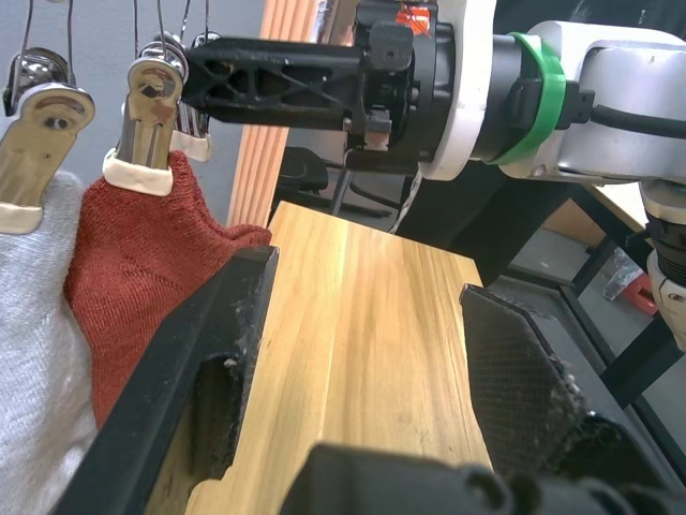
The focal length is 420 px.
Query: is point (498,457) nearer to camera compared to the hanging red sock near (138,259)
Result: Yes
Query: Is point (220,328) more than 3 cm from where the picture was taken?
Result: Yes
